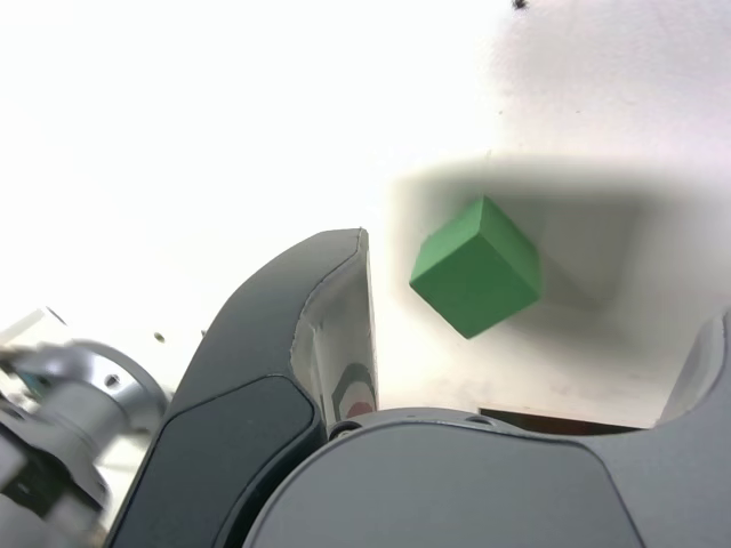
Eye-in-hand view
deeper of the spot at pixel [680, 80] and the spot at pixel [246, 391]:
The spot at pixel [680, 80]
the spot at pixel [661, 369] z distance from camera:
232 mm
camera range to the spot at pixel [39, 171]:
273 mm
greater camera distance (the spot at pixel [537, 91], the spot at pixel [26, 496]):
The spot at pixel [26, 496]
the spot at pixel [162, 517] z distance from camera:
58 mm
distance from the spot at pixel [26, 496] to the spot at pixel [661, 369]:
397 mm
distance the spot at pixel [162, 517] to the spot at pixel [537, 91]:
187 mm
